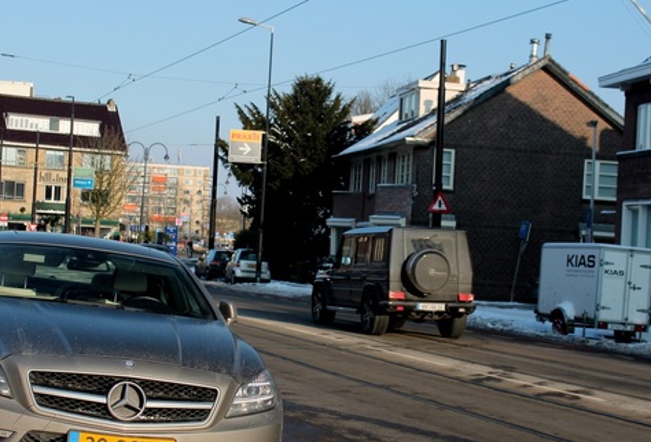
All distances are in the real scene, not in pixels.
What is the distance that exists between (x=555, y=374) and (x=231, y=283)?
3714 centimetres

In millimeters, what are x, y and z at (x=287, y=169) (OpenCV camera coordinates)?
(-2069, -2821, 57996)

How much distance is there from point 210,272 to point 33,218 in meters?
19.7

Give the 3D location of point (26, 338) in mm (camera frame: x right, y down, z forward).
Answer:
(-1558, 613, 5509)

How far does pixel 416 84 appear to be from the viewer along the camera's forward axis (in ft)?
171

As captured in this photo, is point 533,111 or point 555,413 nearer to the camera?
point 555,413

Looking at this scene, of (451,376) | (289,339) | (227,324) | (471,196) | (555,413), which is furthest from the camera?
(471,196)

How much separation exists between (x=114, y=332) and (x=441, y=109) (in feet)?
83.9

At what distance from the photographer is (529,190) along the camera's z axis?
46.6m

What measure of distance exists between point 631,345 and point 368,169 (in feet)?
102

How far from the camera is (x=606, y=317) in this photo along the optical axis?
2265 cm

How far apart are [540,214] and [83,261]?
41.2m

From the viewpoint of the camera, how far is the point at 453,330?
21.0 meters

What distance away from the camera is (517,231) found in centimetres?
4624

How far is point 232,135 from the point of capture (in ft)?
179

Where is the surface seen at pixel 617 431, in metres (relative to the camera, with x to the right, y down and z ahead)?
(2.75, 1.99, 9.96)

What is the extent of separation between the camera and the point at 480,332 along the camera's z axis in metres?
24.3

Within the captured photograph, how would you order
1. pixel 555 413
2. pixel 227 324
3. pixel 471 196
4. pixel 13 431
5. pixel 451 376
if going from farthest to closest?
pixel 471 196, pixel 451 376, pixel 555 413, pixel 227 324, pixel 13 431

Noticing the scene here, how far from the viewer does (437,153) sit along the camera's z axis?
30.6 m

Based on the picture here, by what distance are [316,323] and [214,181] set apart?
3703cm

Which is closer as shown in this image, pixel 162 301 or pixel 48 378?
pixel 48 378

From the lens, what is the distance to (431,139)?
149 ft

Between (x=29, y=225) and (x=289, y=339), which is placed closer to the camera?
(x=289, y=339)
